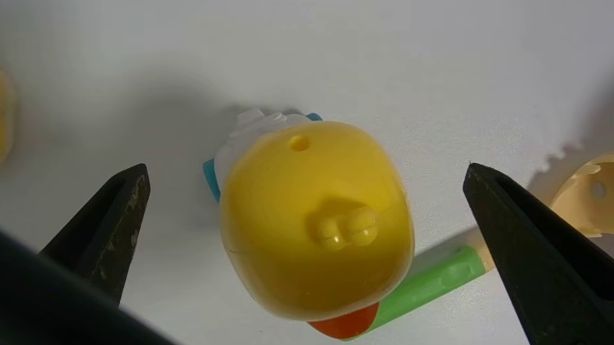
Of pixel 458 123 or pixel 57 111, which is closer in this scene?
pixel 57 111

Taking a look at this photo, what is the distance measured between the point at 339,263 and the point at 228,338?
0.139 meters

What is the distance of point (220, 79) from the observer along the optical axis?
210 millimetres

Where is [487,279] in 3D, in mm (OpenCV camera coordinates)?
(91, 55, 226)

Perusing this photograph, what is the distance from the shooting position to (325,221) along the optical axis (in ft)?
0.289

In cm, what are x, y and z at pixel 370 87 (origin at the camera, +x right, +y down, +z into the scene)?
(3.1, -4.2, 22.0)

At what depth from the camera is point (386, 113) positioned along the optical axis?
0.221 meters

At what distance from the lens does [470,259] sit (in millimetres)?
211

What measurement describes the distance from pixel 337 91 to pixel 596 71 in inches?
5.39

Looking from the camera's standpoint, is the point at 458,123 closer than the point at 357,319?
No

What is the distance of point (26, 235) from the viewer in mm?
195

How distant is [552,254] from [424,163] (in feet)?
0.452

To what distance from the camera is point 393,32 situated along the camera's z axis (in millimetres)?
222

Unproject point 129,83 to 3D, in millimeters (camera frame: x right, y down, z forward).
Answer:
(-86, -43, 204)

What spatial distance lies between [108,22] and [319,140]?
0.157m

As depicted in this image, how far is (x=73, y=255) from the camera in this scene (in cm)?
7.7

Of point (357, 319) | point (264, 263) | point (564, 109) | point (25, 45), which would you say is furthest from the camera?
point (564, 109)

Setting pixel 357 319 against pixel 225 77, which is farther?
pixel 225 77

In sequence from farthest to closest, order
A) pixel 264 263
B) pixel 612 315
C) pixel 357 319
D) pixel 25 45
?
pixel 25 45 > pixel 357 319 > pixel 264 263 > pixel 612 315

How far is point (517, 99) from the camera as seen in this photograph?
0.230 m

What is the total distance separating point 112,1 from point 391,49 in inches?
5.47

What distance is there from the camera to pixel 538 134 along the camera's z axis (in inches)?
9.11

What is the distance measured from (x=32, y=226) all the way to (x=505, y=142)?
9.39 inches
